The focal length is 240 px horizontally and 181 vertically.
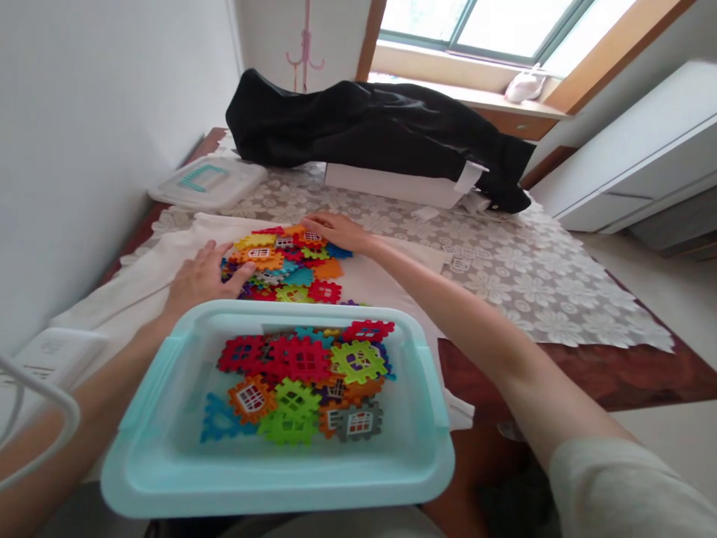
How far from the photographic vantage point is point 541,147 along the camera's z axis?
6.890 feet

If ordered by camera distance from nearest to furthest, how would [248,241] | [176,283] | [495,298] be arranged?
[176,283] → [248,241] → [495,298]

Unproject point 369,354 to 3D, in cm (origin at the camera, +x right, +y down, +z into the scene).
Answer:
(1.1, 12.9, 27.4)

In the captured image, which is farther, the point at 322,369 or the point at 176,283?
the point at 176,283

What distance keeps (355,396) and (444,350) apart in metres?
0.171

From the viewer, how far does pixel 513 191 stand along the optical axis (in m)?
0.605

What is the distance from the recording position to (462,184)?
521 millimetres

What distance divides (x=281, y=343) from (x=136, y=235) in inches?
15.00

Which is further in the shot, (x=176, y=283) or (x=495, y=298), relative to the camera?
(x=495, y=298)

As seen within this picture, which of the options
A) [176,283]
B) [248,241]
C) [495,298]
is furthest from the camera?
[495,298]

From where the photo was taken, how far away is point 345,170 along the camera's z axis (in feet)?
1.918

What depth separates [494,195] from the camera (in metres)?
0.598

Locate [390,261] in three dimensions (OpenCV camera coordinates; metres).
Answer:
(0.046, -0.014, 0.358)

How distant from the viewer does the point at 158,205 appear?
0.434 m

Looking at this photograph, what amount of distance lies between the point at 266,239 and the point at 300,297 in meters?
0.145

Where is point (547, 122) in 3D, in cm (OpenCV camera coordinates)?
(137.9, -143.3, 185.2)

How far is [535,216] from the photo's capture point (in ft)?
2.418

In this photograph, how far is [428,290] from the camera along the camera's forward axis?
12.80 inches

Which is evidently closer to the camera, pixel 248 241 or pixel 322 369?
pixel 322 369

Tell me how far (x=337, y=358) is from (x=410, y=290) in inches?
6.25

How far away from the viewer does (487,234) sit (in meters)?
0.613

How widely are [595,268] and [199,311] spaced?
0.823 m

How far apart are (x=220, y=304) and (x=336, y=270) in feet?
0.746
